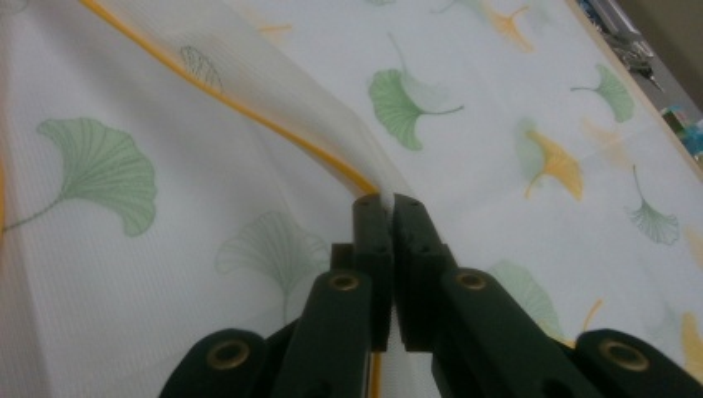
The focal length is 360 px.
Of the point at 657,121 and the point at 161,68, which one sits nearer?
the point at 161,68

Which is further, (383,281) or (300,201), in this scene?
(300,201)

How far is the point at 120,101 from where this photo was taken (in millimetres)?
151

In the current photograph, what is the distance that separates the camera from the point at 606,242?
0.230m

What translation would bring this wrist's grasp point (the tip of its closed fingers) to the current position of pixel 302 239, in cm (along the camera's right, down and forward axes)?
(-3.0, 1.1, 4.5)

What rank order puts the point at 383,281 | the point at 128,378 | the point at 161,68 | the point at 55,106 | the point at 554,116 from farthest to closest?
the point at 554,116 → the point at 161,68 → the point at 55,106 → the point at 128,378 → the point at 383,281

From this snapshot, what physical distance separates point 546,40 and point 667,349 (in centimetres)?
24.1

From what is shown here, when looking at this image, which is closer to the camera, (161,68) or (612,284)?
(161,68)

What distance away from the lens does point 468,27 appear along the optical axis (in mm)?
267

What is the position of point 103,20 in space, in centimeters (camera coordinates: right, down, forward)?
(-11.2, -8.1, 16.2)

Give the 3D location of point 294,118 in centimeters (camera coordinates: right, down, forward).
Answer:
(-2.7, -3.9, 17.4)

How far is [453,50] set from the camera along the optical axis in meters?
0.250

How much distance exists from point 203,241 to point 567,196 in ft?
0.722

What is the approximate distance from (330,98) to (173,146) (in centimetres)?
8.3

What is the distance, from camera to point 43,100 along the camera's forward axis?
141mm

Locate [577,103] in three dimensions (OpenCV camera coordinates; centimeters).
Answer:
(17.8, -7.5, 28.1)

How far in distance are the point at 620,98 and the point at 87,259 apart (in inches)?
15.26

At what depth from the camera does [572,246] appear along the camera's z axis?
8.58 inches

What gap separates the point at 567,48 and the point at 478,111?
14.7 centimetres

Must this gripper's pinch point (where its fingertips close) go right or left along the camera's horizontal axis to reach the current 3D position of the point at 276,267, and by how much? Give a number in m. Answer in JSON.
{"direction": "left", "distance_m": 0.040}

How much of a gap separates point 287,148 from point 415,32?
135 millimetres

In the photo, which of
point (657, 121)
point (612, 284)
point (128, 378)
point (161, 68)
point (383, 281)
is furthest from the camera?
point (657, 121)

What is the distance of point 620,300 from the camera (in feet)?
0.704

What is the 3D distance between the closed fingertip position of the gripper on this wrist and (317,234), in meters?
0.054

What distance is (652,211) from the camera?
0.861ft

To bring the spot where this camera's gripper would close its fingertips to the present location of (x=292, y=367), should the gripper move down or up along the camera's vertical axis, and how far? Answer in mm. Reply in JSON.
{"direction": "down", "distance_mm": 17}

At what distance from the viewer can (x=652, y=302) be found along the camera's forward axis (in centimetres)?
22.4
